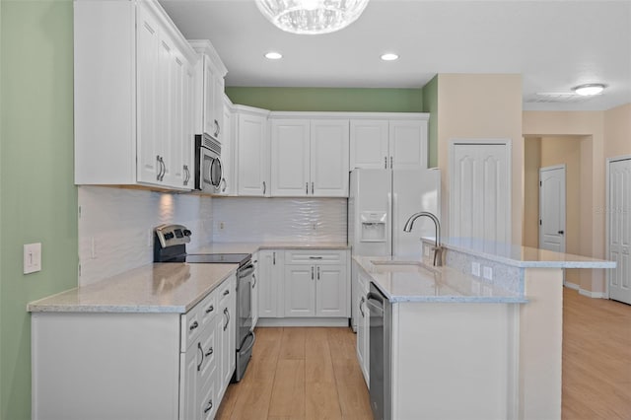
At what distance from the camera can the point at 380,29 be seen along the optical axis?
3.61m

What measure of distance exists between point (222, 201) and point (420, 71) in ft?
8.89

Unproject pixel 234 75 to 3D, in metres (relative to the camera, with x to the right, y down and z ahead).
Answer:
(-0.90, -1.48, 4.88)

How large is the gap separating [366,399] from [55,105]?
8.32ft

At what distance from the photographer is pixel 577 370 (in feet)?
11.6

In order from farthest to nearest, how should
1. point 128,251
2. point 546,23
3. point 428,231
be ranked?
point 428,231
point 546,23
point 128,251

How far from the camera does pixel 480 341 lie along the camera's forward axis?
2141 mm

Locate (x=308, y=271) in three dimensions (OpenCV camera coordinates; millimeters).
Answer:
(-80, 664, 4766)

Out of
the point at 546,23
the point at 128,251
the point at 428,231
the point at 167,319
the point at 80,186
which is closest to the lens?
the point at 167,319

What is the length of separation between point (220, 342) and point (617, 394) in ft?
9.06

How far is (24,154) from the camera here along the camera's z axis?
1856mm

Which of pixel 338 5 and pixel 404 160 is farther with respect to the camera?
pixel 404 160

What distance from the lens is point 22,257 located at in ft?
6.07

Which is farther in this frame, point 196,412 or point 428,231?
point 428,231

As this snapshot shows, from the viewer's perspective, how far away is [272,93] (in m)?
5.32

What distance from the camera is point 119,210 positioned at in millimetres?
2732

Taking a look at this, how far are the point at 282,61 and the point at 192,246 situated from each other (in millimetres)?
2056

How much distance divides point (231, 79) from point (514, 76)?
123 inches

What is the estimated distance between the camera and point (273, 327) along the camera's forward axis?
4801 millimetres

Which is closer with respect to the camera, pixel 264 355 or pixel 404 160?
pixel 264 355

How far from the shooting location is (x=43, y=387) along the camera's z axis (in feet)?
6.08

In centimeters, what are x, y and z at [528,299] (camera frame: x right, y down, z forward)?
(101, 42, 209)

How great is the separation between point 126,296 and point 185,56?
5.76 ft
